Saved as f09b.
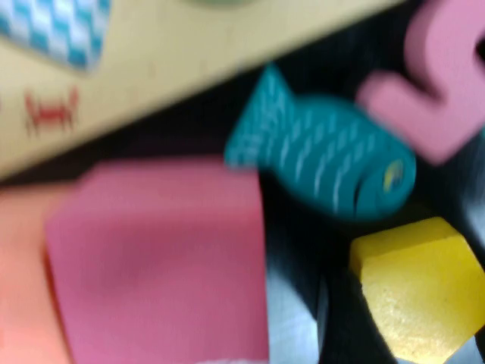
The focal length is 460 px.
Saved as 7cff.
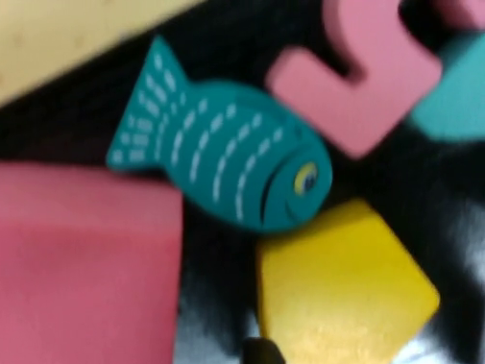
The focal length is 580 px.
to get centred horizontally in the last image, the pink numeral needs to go left.
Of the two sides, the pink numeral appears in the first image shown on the right.
